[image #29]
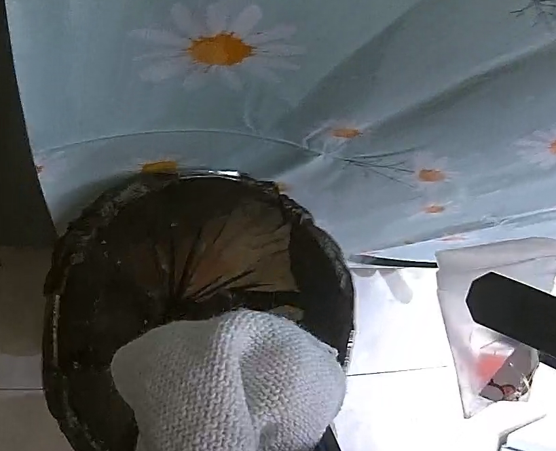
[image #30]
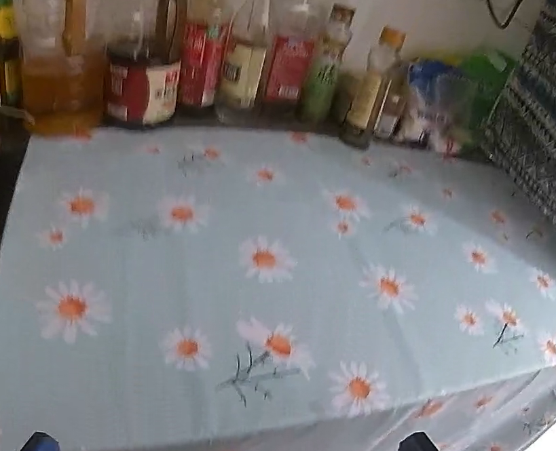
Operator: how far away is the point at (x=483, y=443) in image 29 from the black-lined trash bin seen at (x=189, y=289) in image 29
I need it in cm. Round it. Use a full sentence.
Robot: Measured in 3D, the distance from the black-lined trash bin seen at (x=189, y=289) in image 29 to the point at (x=483, y=443) in image 29 is 135 cm.
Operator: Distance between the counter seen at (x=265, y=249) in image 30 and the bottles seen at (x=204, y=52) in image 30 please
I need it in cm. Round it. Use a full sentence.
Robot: Measured point to point, the counter seen at (x=265, y=249) in image 30 and the bottles seen at (x=204, y=52) in image 30 are 30 cm apart.
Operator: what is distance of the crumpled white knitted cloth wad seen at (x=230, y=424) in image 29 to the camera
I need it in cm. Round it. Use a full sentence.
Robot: The distance from the camera to the crumpled white knitted cloth wad seen at (x=230, y=424) in image 29 is 8 cm.
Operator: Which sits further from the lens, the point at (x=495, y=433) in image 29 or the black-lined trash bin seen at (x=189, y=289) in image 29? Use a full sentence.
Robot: Looking at the black-lined trash bin seen at (x=189, y=289) in image 29 and the point at (x=495, y=433) in image 29, the one further back is the point at (x=495, y=433) in image 29.
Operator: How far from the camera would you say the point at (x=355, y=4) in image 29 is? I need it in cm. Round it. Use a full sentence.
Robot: Relative to the camera, the point at (x=355, y=4) in image 29 sits at a depth of 12 cm.
